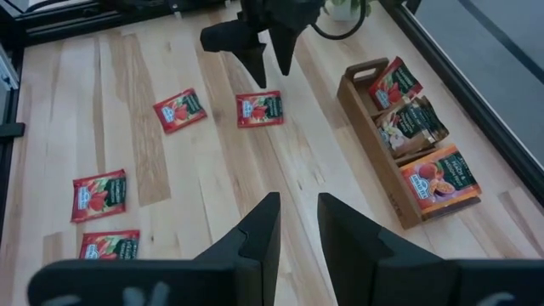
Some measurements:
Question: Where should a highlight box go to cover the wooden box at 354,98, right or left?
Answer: right

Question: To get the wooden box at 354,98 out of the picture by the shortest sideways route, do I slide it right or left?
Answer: right

